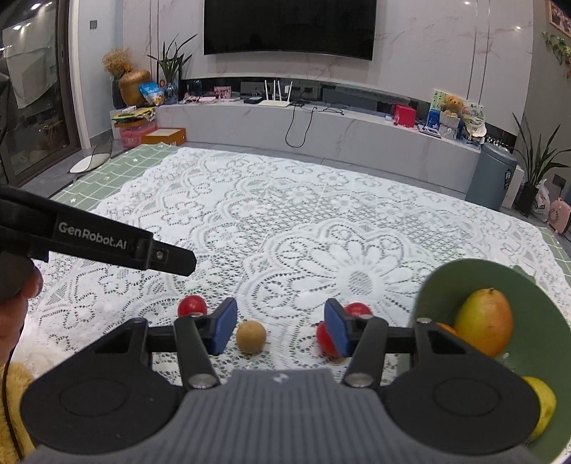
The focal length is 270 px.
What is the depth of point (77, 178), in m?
1.069
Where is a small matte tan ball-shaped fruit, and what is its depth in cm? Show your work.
Position in the image: (250, 334)
Edge pixels: (235, 337), (266, 337)
Size in the image = 266 − 235 = 31 px
Actual size ≈ 2.6 cm
Distance from the camera = focal length × actual size / size in the image = 270 × 2.6 / 31 = 22.6 cm
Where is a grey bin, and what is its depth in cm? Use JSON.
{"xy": [496, 165], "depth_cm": 109.9}
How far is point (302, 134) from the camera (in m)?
1.641
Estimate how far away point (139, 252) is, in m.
0.122
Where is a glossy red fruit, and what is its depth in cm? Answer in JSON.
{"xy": [193, 303], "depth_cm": 22.9}
